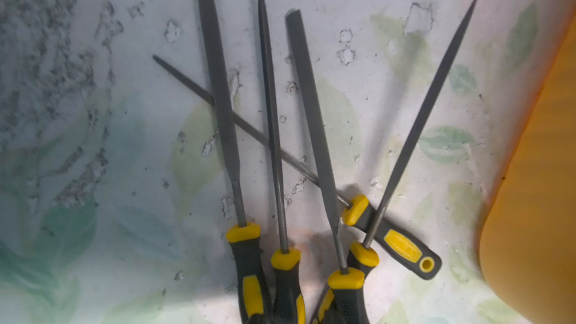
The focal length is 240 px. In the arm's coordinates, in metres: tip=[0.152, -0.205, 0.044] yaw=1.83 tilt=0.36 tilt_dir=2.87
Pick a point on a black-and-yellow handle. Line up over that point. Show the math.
Black-and-yellow handle: pixel (289, 302)
Going straight down, the gripper lands at: (287, 279)
Error right in the picture ≈ 0.000 m
Error up in the picture ≈ -0.010 m
Picture right, in the arm's axes = (cos(yaw), sin(yaw)) = (cos(1.83), sin(1.83)) = (-0.256, 0.967)
Picture up, in the arm's axes = (-sin(yaw), cos(yaw)) = (-0.967, -0.256)
Move = error right × picture right + error up × picture up = 0.000 × (-0.256, 0.967) + (-0.010) × (-0.967, -0.256) = (0.010, 0.003) m
Goal = tip + move = (0.152, -0.205) + (0.010, 0.003) = (0.162, -0.202) m
Distance to move = √(0.010² + 0.003²) = 0.010 m
Lined up already (within 0.02 m)? 0.010 < 0.02, so yes
